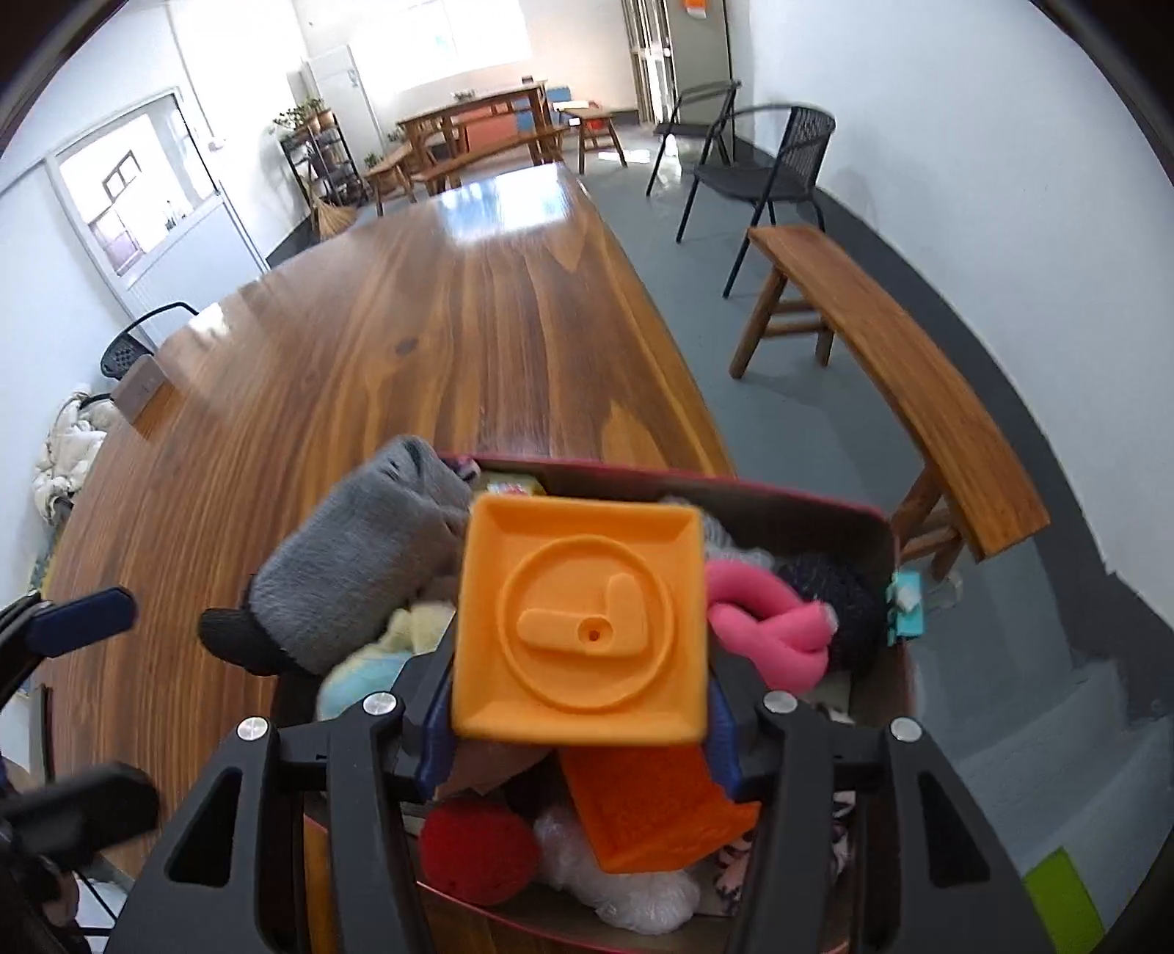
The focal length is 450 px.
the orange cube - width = 51 mm
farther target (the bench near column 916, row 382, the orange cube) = the bench
